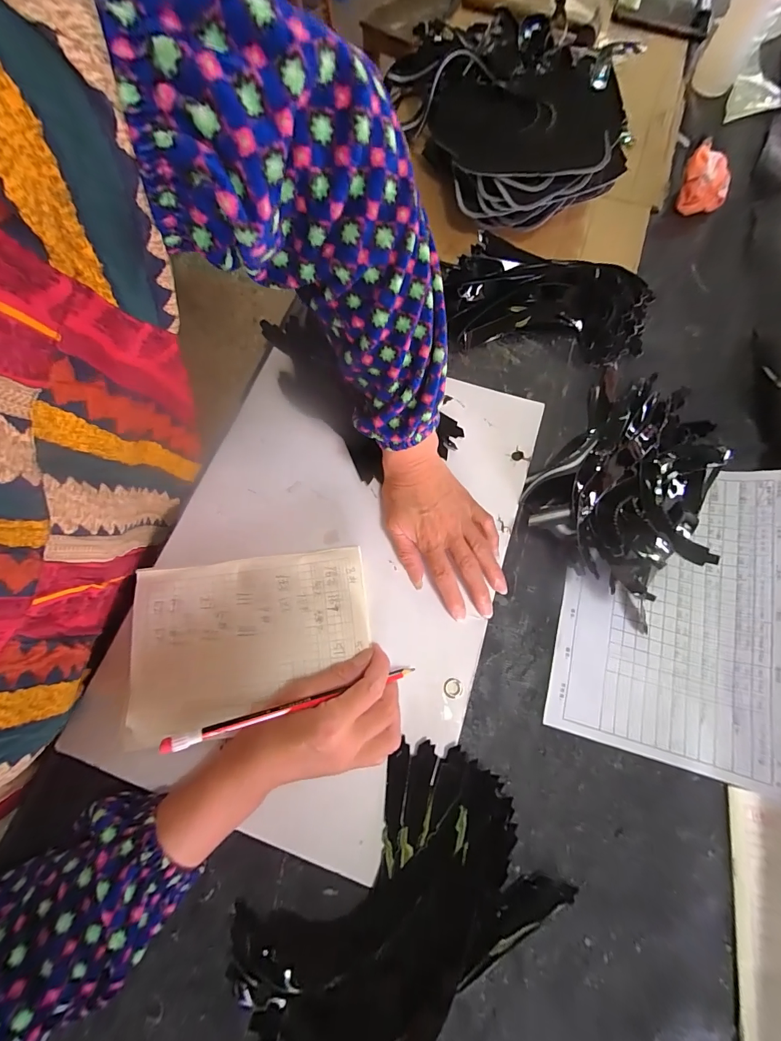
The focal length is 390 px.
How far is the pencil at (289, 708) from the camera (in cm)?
28.6
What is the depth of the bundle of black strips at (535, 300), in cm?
44.0
